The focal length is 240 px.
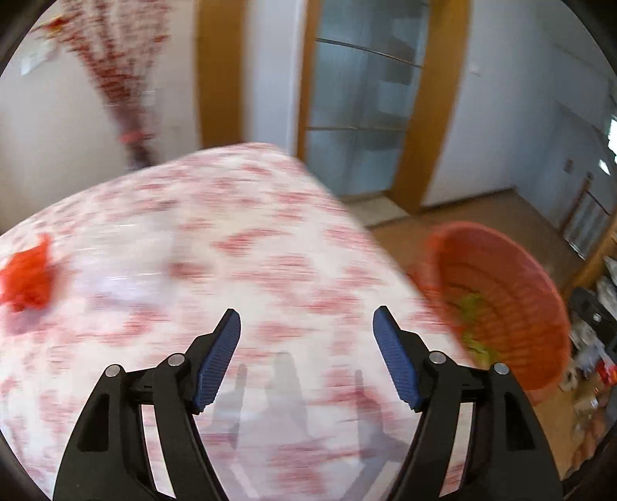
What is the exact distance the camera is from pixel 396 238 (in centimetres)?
144.6

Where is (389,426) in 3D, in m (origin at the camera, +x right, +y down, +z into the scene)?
(0.052, 0.113, 0.115)

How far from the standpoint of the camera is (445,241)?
284 millimetres

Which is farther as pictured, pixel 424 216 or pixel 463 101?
pixel 424 216

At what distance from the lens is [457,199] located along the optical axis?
1870mm

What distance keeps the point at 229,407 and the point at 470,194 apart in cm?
253.5

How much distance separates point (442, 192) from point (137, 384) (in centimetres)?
202.0

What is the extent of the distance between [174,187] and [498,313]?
22.98 inches

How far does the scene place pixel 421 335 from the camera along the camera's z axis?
16.6 centimetres

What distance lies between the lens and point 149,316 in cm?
15.4

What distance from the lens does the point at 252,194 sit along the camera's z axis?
290 mm

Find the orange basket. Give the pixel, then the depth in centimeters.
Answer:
(501, 301), 31.9 centimeters

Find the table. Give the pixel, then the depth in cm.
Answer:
[231,239], 22.7 cm

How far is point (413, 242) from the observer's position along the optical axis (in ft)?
4.707

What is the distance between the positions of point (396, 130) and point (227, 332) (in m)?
1.697

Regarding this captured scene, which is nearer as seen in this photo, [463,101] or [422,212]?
[463,101]

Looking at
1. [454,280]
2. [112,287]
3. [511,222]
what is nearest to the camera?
[112,287]

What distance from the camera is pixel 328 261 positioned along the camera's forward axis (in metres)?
0.217

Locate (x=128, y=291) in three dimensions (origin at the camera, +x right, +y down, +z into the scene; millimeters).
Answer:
(-151, 34, 156)
